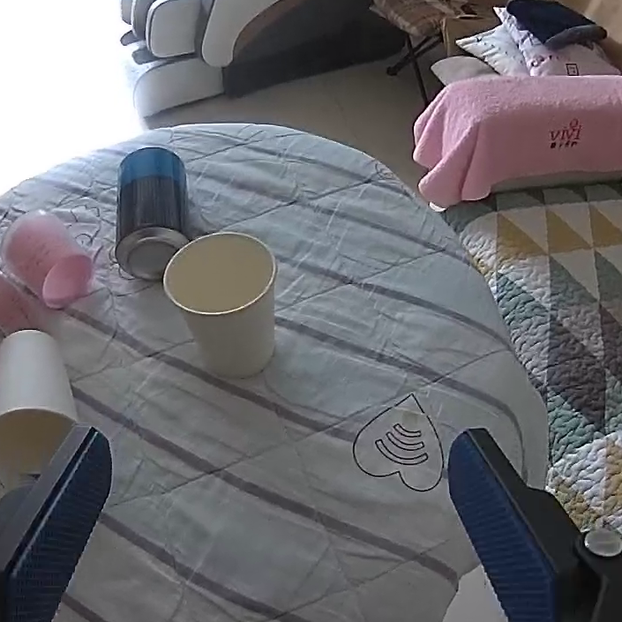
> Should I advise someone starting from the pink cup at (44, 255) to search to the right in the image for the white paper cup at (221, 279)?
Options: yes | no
yes
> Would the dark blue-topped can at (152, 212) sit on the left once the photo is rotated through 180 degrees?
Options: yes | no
no
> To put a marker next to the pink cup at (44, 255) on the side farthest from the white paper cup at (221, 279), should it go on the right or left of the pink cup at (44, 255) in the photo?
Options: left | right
left
